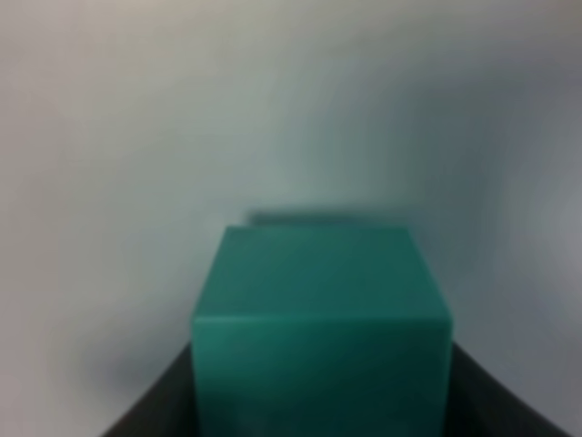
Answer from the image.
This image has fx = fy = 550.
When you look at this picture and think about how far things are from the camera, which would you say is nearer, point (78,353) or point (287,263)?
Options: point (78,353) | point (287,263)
point (287,263)
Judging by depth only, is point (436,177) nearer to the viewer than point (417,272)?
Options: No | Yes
No
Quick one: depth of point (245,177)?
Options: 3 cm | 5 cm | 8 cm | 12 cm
12 cm
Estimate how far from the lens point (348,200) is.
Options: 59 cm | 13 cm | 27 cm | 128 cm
13 cm
